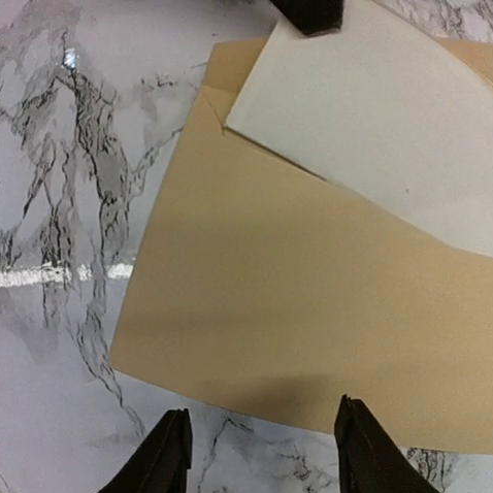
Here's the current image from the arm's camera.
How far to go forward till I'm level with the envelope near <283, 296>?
Looks like 40 mm.

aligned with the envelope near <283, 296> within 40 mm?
Yes.

